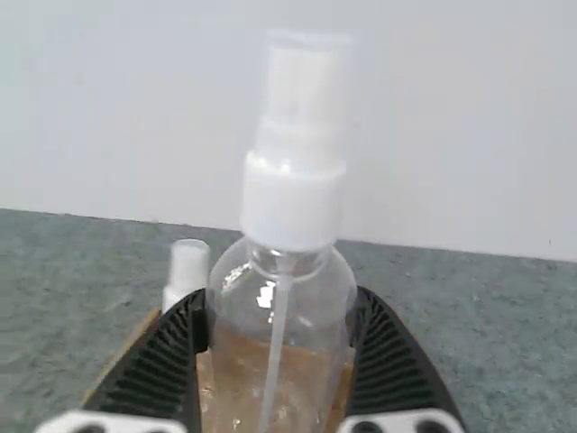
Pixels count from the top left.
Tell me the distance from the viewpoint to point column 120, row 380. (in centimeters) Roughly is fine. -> 9 cm
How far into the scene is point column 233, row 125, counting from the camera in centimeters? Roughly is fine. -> 42 cm
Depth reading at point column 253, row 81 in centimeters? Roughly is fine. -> 39 cm
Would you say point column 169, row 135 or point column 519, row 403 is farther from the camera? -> point column 169, row 135
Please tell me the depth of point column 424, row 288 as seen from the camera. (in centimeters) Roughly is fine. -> 42 cm
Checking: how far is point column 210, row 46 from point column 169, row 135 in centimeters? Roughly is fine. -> 10 cm
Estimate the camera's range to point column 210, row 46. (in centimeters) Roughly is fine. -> 37 cm
